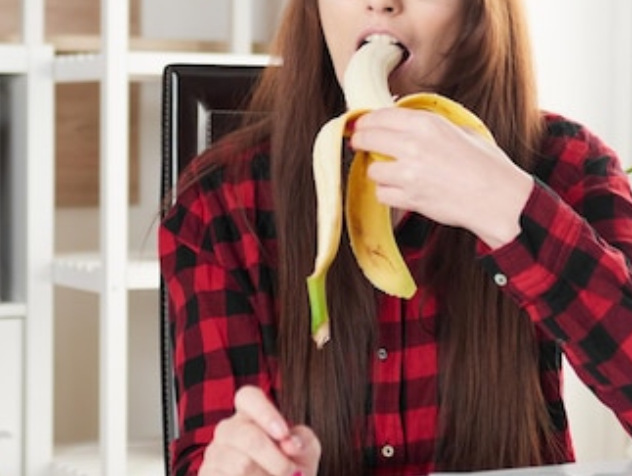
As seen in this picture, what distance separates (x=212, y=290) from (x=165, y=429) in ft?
0.67

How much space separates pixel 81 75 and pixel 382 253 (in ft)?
4.69

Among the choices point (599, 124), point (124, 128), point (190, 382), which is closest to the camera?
point (190, 382)

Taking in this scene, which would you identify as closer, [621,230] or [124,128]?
[621,230]

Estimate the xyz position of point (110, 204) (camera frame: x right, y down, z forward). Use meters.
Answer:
(-0.35, -0.06, 2.88)

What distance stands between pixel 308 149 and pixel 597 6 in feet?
5.64

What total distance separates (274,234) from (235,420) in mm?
462

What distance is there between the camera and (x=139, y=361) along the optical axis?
350cm

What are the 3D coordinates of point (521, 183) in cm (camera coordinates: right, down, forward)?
(18, -5, 147)

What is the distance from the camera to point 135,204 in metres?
3.52

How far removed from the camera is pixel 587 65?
133 inches

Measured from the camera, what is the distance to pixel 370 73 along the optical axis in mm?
1604

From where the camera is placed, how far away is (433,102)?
1.55 meters

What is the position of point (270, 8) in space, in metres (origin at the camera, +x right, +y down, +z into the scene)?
(-0.09, -0.48, 3.55)

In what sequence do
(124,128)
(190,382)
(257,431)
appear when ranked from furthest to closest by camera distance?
1. (124,128)
2. (190,382)
3. (257,431)

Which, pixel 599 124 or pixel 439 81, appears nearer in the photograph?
pixel 439 81

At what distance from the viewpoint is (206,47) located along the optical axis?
10.9 ft

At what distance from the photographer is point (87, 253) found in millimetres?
3244

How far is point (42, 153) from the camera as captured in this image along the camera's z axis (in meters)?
3.03

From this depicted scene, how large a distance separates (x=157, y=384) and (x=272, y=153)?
1.74m

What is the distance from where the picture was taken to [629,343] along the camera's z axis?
157cm

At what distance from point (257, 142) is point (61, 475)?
51.9 inches

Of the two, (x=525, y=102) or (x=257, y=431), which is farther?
(x=525, y=102)
